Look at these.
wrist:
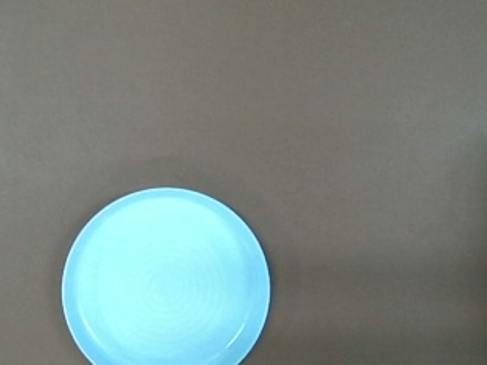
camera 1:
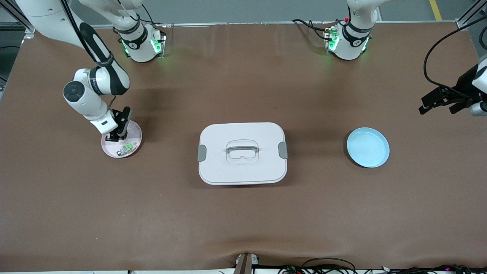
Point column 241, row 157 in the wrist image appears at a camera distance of 557 mm.
